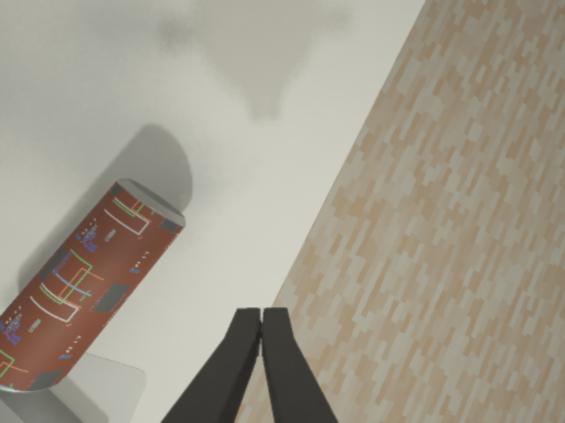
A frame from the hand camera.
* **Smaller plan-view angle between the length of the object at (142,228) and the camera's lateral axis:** 53 deg
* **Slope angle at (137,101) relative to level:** 0 deg
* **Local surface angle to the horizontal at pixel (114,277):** 36 deg
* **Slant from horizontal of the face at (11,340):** 10 deg
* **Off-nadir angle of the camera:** 10 deg
